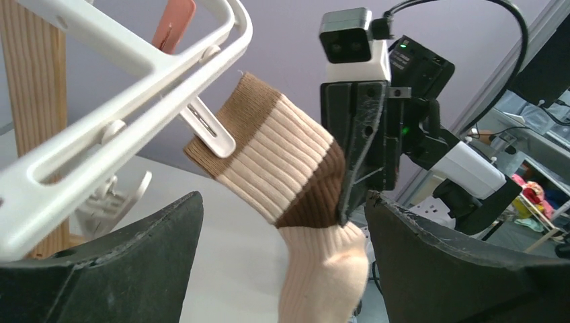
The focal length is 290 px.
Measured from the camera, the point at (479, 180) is 43 centimetres away.
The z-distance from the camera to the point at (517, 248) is 255 centimetres.
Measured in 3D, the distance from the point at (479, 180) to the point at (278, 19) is 49 centimetres.
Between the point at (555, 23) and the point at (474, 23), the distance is 16 centimetres.
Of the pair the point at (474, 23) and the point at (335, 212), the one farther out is the point at (474, 23).
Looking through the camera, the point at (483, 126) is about 88 centimetres away.
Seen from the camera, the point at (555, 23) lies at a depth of 61 centimetres.
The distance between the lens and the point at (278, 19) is 61 centimetres.
